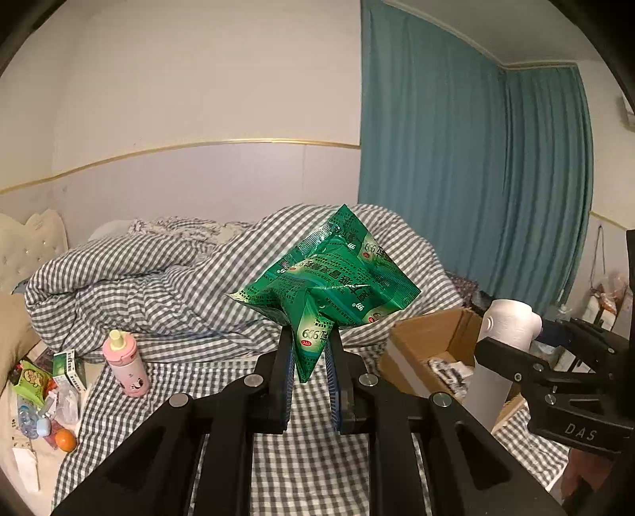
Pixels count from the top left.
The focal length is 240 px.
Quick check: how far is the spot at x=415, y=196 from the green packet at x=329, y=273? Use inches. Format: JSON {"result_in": 65.5}
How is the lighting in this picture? Bright and fairly even
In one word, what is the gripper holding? Packet
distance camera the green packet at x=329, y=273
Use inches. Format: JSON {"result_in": 4.1}
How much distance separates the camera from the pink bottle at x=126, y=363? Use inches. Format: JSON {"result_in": 14.3}
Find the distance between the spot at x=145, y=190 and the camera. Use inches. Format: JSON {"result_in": 42.5}
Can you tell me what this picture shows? A black two-fingered gripper holds up a shiny green packet over a bed with checked bedding, with a pink bottle, a cardboard box and other small items around it and a teal curtain behind.
